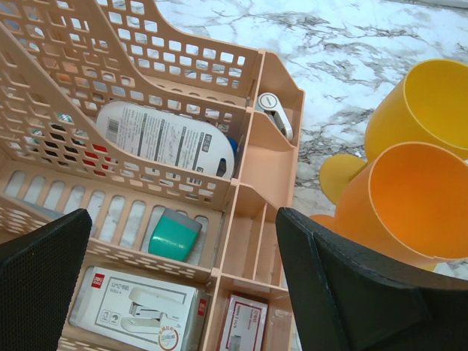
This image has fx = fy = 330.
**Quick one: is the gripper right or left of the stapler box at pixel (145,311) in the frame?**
Right.

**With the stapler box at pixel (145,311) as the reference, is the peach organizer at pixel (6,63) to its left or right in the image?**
Left.

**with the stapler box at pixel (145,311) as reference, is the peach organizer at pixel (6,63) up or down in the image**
Up.

